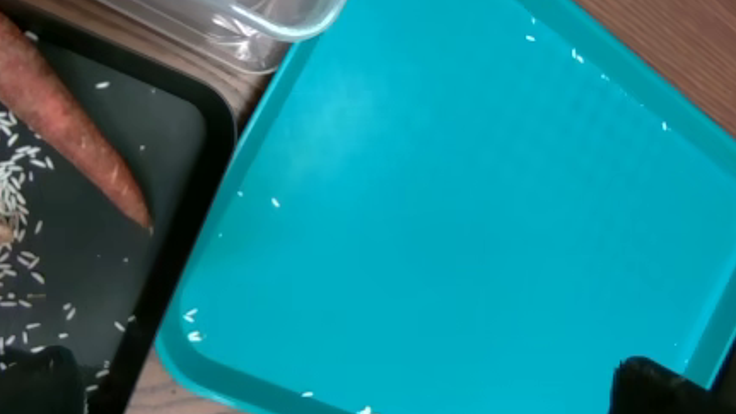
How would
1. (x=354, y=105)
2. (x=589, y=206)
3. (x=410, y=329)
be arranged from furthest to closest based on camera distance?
(x=589, y=206) → (x=410, y=329) → (x=354, y=105)

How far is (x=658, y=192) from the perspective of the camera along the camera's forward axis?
0.407m

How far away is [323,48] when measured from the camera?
0.301 meters

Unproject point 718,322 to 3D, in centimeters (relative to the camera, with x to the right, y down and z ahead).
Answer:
(27.7, 9.1, 45.1)

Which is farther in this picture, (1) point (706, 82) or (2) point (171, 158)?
(1) point (706, 82)

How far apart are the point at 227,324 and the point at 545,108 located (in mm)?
237

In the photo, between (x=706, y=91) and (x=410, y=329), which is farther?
(x=706, y=91)

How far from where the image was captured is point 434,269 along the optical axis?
0.352m

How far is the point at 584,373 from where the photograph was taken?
1.355 ft

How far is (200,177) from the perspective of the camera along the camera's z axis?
287 millimetres

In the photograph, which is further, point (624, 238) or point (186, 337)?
point (624, 238)

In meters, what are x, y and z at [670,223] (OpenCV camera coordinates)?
(0.223, 0.012, 0.417)

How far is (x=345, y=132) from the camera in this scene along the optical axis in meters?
0.315

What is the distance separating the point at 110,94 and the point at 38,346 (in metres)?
0.131

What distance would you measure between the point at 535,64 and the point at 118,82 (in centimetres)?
24.5

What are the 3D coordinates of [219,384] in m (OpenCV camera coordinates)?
(-0.081, 0.096, 0.304)

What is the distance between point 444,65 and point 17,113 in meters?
0.225

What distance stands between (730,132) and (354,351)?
33.0cm

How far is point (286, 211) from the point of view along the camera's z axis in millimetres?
310

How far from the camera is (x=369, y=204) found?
329mm

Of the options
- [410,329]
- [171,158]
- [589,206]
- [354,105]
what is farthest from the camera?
[589,206]

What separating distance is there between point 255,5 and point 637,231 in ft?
1.011

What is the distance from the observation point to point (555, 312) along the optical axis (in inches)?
15.47
